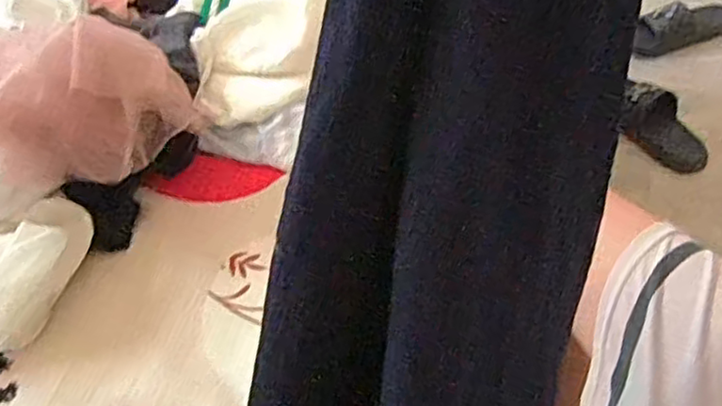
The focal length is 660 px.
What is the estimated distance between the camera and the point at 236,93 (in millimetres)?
811

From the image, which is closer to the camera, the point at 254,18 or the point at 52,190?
the point at 52,190

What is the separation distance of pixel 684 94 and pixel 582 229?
3.428 ft

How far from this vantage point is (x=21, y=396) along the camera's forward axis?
0.610m

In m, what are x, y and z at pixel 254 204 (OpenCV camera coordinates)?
(-0.116, 0.003, 0.722)

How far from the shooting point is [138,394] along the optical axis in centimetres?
59.3

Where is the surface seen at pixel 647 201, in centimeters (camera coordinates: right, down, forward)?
(56.6, -0.3, 128.9)

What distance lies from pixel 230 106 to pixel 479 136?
37.7 cm

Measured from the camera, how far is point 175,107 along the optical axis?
703 mm

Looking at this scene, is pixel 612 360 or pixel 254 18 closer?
pixel 612 360

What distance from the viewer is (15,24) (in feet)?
2.683

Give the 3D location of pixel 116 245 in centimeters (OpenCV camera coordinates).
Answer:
(-26.3, 4.6, 71.0)

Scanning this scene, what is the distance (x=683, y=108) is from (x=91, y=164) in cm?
121.3

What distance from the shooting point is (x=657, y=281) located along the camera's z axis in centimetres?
55.1

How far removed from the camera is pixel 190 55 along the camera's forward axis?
81.3 centimetres

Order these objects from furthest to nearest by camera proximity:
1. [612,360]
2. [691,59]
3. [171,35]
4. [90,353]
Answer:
[691,59]
[171,35]
[90,353]
[612,360]

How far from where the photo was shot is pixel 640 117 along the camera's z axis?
129.1 centimetres

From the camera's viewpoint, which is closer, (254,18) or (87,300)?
(87,300)

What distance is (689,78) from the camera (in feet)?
4.762

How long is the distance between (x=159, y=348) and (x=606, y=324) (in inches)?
16.34

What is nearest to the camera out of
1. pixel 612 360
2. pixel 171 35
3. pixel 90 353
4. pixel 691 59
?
pixel 612 360

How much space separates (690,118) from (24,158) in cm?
127.8

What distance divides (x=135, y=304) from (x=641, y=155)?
41.31 inches
